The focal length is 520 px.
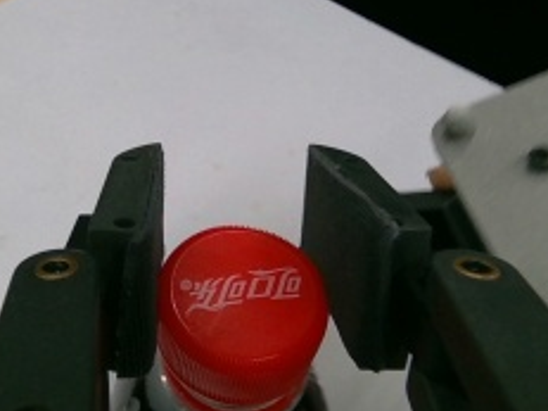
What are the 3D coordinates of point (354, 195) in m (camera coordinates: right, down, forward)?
(0.014, -0.002, 0.093)

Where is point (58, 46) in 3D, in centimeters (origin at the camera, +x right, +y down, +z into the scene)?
(-18.4, -13.6, 41.4)

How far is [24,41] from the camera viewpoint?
1.348 ft

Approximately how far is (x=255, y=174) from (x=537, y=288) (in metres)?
0.288

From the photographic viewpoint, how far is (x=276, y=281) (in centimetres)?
9.5

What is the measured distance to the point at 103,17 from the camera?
1.466 ft

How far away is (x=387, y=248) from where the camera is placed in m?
0.083

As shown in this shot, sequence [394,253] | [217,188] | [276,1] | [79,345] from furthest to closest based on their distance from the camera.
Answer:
[276,1]
[217,188]
[394,253]
[79,345]

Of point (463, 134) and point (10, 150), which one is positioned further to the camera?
point (10, 150)

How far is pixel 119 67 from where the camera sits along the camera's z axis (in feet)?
1.351

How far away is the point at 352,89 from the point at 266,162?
0.386 feet

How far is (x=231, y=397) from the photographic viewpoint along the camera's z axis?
8.7 centimetres

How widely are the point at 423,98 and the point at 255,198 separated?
0.188 m

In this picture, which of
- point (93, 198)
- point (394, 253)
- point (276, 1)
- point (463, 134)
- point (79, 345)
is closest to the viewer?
point (79, 345)

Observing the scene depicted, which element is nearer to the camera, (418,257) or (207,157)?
(418,257)

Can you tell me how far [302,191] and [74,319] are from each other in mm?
315

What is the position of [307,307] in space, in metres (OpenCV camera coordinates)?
(0.005, 0.018, 0.092)

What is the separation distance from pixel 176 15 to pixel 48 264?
440 mm

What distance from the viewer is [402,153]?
1.350 ft

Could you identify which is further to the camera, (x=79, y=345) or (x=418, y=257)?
(x=418, y=257)

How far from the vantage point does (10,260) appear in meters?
0.296

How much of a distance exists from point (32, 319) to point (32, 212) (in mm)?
288

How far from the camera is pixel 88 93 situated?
0.388 metres
